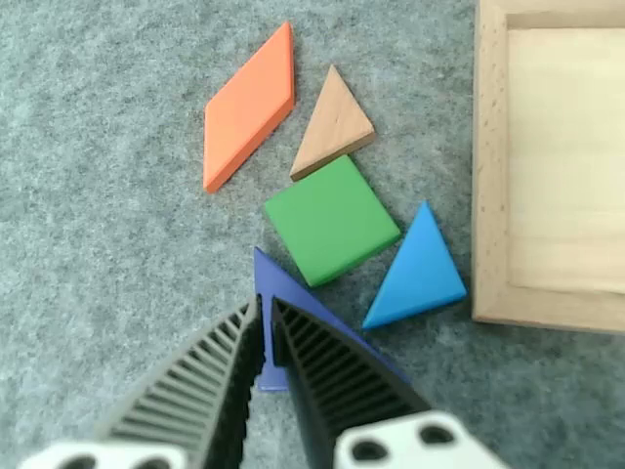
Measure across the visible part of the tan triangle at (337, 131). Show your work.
Real size: about 2.3 cm
Endpoints: (309, 121), (367, 143)
Size in pixels = sqrt((367 - 309)^2 + (143 - 121)^2) = 62 px
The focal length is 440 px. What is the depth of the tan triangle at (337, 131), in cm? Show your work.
Distance = focal length * real size / size in pixels = 440 * 2.3 / 62 = 16.3 cm
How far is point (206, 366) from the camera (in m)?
0.097
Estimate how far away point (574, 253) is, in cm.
13.8
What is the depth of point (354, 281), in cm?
15.5
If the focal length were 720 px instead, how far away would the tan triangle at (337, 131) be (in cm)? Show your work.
Distance = focal length * real size / size in pixels = 720 * 2.3 / 62 = 26.7 cm
